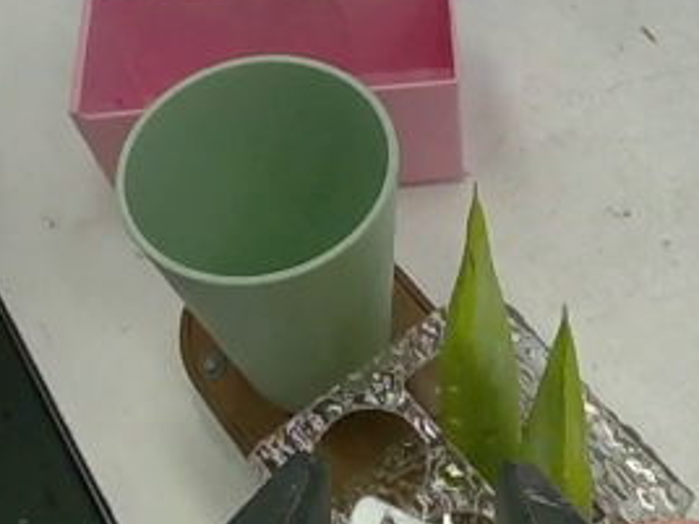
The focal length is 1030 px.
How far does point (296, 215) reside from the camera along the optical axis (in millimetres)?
404

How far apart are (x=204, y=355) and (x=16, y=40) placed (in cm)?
24.7

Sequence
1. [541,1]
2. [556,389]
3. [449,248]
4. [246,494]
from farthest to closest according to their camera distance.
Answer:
[541,1]
[449,248]
[246,494]
[556,389]

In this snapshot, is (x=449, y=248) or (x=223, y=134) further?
(x=449, y=248)

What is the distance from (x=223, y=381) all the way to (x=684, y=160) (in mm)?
243

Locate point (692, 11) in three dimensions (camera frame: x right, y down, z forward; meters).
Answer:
(0.180, -0.131, 0.538)

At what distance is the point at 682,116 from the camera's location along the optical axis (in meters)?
0.504

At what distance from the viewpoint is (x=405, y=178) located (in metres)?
0.494

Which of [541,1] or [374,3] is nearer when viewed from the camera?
[374,3]

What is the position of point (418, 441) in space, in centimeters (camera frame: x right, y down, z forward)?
(2.2, 5.7, 32.0)

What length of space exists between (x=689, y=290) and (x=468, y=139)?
133mm

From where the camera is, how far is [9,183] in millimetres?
533

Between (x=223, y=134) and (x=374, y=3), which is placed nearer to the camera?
(x=223, y=134)

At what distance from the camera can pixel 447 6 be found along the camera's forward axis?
18.73 inches

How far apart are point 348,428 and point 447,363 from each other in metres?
0.052

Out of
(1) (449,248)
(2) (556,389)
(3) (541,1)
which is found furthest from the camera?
(3) (541,1)

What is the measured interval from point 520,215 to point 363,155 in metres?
0.155

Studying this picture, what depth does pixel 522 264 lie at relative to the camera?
1.546 feet

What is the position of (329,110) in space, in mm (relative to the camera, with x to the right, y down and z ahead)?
(-6, -50, 352)

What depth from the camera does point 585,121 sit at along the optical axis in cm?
50.9

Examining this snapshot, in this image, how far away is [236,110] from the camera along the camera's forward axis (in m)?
0.357

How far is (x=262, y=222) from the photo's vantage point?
0.404 meters

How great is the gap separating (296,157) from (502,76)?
190 mm
